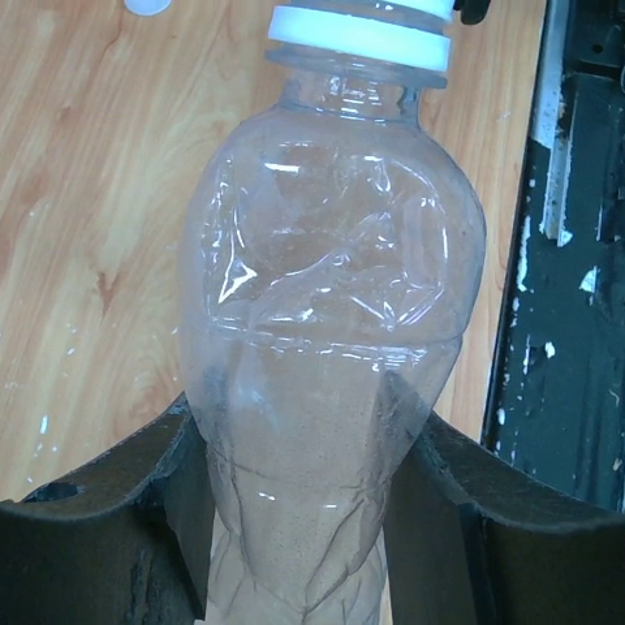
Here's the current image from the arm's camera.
Input: How far left/right must the TCP travel to sit in line with the bottle at <332, 263>?
Output: right 0.5 centimetres
Input: For alignment with the white cap at <354, 35>, what lateral step should the arm take?
Output: right 0.8 centimetres
Input: how far till the fingertips are even with the white cap at <354, 35>
Output: 0.7 centimetres
